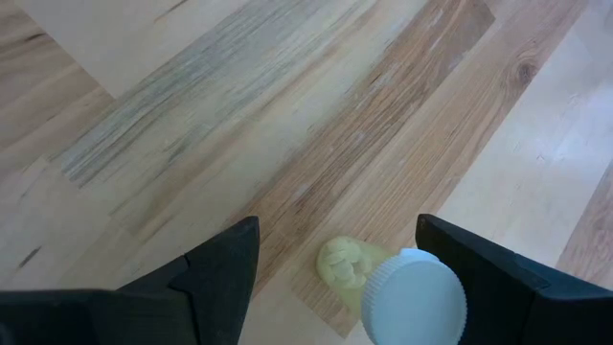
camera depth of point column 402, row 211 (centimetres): 14.8
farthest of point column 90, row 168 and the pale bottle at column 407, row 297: point column 90, row 168
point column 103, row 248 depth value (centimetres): 10.4
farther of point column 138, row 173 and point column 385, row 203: point column 385, row 203
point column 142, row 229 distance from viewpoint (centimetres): 10.9
